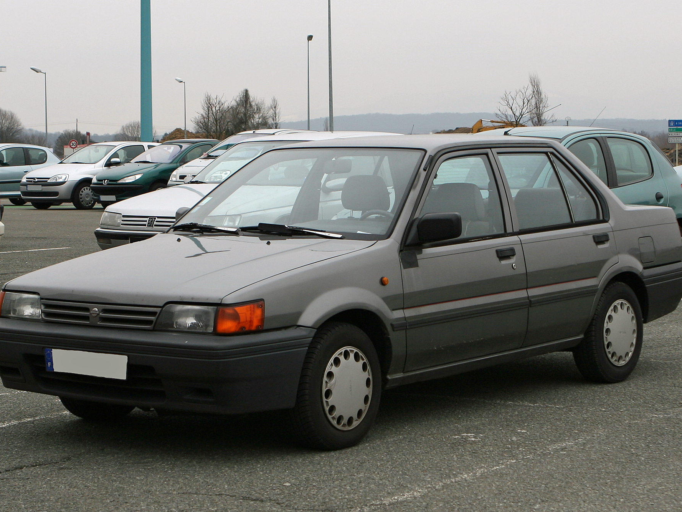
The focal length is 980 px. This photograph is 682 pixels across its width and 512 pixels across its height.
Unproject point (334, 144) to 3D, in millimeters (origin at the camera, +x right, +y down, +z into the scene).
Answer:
(-37, -632, 5578)

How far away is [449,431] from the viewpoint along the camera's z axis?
15.9ft

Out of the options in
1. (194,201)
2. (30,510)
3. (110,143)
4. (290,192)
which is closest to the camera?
(30,510)

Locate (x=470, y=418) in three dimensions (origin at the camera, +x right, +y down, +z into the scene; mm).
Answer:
(680, 849, 5138)

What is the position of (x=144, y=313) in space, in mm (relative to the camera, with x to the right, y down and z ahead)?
(-844, 248, 4189)

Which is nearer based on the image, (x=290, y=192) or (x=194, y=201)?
(x=290, y=192)

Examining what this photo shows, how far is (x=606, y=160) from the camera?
9.76 m

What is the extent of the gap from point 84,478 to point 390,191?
2069 millimetres

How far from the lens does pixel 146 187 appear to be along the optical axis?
21702 millimetres

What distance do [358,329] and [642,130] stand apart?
8.57 metres

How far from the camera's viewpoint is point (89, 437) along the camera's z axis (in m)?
4.79

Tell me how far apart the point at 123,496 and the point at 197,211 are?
2193 millimetres

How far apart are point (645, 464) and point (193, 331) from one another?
2052 mm

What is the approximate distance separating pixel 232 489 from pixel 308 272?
101cm

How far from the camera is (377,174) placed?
5.17 metres

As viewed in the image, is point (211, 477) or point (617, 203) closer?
point (211, 477)

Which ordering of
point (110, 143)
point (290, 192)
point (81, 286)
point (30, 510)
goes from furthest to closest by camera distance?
point (110, 143) > point (290, 192) > point (81, 286) > point (30, 510)

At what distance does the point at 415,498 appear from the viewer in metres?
3.81

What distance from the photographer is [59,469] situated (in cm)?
421

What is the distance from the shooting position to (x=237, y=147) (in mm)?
13372

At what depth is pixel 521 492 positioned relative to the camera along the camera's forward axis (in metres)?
3.89

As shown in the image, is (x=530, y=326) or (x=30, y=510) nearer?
(x=30, y=510)

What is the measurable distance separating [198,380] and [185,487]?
0.44 meters
